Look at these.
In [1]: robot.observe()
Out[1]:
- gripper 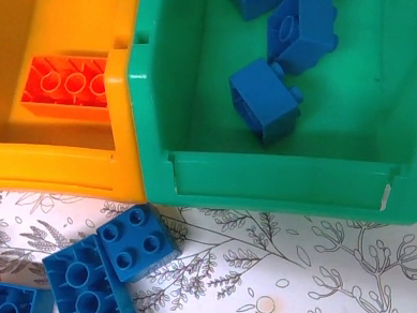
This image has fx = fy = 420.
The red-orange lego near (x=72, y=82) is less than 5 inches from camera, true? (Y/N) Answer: N.
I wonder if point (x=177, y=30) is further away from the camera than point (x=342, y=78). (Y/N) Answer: N.
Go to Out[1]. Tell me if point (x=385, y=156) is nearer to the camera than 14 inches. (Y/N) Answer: Y.
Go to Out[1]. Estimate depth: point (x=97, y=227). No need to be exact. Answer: Roughly 8 inches.
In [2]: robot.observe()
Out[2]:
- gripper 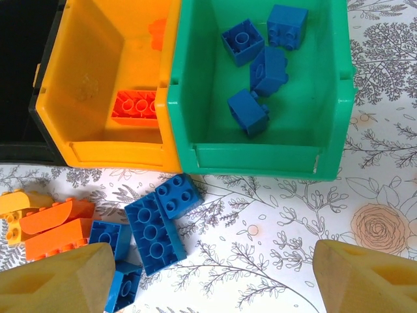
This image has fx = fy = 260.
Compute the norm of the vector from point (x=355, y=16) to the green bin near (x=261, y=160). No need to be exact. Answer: Roughly 7 inches.
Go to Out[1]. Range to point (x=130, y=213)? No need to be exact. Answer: Roughly 8 inches.
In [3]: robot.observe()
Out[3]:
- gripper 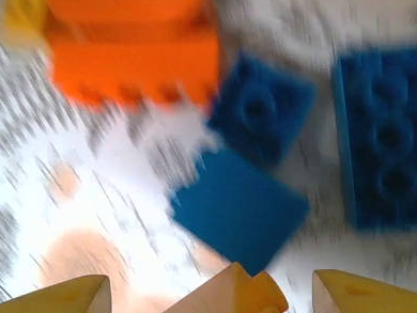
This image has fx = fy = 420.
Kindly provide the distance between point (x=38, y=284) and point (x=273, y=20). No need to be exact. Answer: Roughly 6 inches.
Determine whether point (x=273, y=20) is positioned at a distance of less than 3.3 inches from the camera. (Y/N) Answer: N.
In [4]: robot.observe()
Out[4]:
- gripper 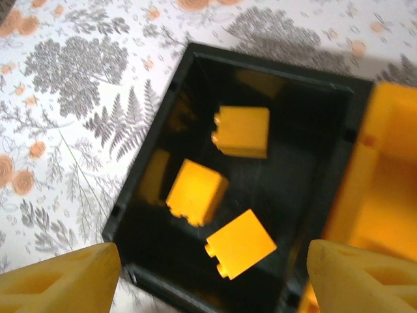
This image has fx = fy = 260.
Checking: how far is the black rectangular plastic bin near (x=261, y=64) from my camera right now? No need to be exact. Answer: Roughly 6 inches.
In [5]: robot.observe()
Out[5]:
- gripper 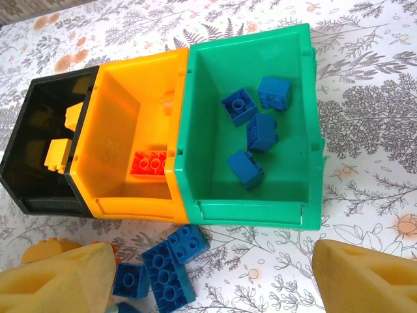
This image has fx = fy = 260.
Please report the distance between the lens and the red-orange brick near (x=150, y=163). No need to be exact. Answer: Roughly 12 inches.
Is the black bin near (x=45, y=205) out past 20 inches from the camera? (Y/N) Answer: N.
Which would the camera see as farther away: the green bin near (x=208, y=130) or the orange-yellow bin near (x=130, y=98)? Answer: The orange-yellow bin.
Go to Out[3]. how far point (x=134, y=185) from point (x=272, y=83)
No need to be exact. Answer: Roughly 3 inches.
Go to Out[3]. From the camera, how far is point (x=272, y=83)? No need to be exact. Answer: Roughly 6 inches.
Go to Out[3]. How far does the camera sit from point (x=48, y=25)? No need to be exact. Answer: Roughly 6 inches.
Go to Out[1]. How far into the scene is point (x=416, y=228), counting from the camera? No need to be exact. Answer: Roughly 8 inches.
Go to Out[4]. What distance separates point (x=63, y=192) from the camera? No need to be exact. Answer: Roughly 11 inches.
